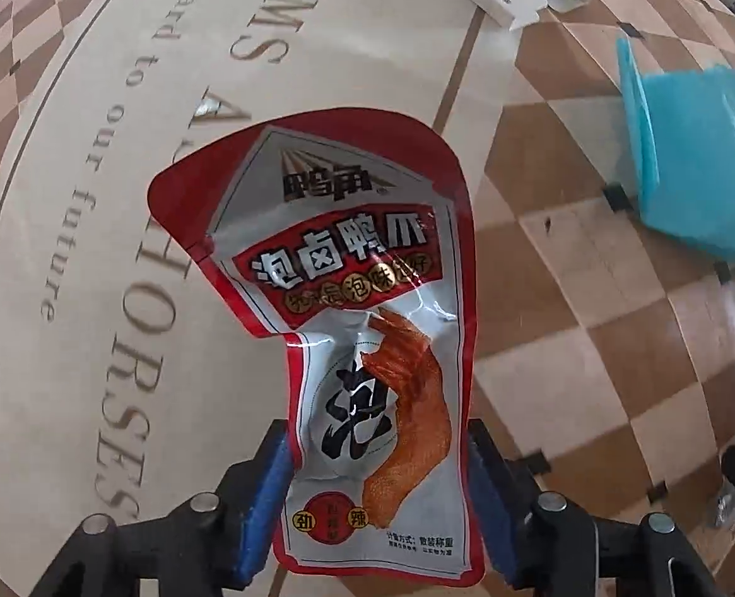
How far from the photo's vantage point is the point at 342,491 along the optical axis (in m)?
0.107

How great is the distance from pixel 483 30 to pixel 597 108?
7.4 centimetres

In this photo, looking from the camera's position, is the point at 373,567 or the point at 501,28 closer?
the point at 373,567

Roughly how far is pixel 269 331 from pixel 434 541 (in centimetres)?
8.2

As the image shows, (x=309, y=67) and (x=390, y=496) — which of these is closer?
(x=390, y=496)

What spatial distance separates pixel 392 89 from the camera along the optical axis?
0.166 metres

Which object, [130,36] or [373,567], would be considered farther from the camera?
[130,36]

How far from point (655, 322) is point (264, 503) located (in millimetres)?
194

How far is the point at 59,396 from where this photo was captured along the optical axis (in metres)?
0.165

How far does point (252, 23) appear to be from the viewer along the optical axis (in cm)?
17.0

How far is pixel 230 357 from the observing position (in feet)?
0.534

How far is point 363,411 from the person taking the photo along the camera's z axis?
11.0 cm

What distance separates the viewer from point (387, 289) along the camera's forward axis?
0.109 m

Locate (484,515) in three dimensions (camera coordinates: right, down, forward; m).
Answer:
(0.029, 0.053, 0.081)

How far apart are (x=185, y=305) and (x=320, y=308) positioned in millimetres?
88

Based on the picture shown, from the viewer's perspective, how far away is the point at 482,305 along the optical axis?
0.531ft

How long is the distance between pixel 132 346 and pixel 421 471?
14.7 centimetres

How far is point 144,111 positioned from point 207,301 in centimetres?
11.7

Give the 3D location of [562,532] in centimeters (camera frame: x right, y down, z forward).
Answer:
(3.9, 4.6, 6.0)

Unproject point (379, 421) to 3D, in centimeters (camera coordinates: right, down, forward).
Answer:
(0.3, 3.6, 10.9)

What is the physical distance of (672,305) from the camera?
0.159m
